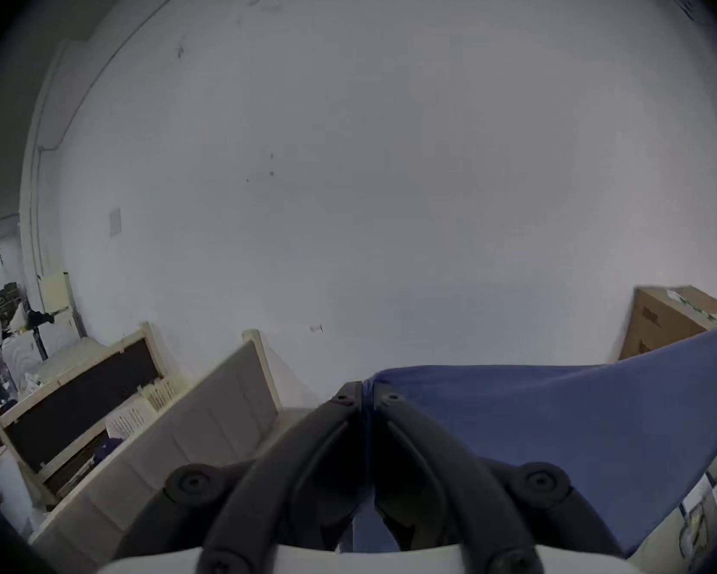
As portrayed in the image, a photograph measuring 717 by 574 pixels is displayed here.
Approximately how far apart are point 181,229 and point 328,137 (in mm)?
741

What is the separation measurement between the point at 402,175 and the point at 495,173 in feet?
0.887

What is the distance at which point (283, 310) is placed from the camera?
34.08 inches

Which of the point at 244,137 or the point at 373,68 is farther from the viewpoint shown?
the point at 244,137

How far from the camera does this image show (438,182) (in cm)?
62.7

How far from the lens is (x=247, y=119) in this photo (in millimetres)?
674

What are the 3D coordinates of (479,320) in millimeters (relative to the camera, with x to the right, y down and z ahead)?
(387, 110, 720)

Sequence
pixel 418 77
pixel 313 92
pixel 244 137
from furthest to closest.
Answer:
pixel 244 137 → pixel 313 92 → pixel 418 77

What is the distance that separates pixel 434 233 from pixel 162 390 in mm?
1786

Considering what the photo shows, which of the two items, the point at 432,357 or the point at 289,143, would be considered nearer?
the point at 289,143

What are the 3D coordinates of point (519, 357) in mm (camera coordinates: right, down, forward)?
(568, 252, 722)

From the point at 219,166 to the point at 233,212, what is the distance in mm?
191

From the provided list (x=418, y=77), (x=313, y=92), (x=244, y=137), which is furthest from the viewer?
(x=244, y=137)

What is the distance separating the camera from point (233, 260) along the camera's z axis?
85.1 centimetres

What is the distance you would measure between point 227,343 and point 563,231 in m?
1.360

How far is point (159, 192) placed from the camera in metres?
0.848

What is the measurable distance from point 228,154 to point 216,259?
0.406 metres

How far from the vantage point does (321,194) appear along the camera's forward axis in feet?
2.329

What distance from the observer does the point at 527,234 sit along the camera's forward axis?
608 mm

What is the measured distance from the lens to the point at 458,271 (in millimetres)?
691

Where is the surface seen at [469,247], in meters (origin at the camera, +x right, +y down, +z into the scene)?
(0.323, -0.116, 0.663)

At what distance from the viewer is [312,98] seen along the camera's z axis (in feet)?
2.019

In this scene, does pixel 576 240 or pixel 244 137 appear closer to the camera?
pixel 576 240
